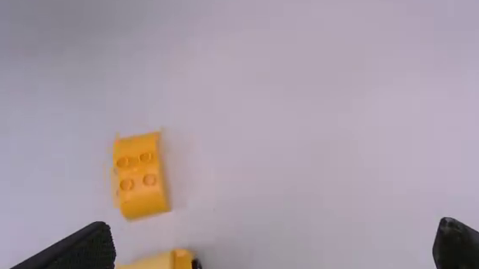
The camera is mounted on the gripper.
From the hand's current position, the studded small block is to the left.
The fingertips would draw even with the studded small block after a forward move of 5.0 inches.
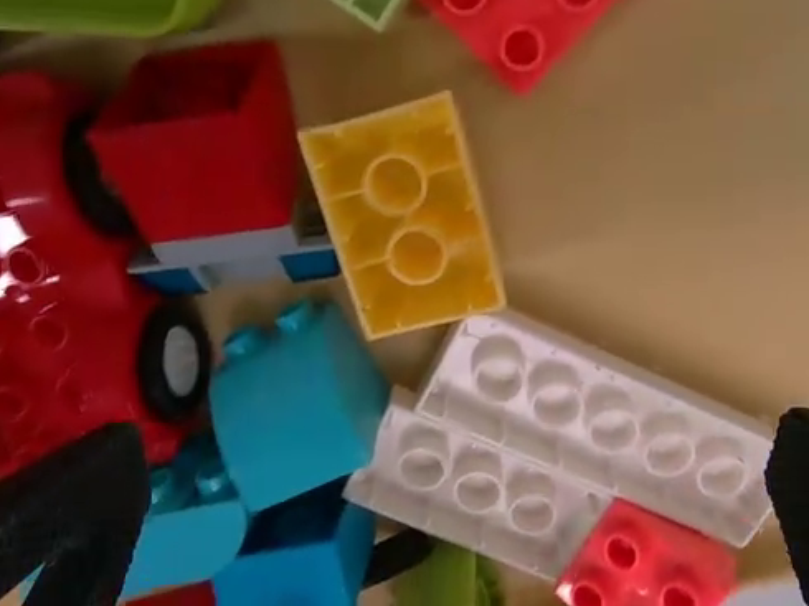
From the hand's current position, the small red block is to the right.
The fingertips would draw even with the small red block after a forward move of 1.4 inches.
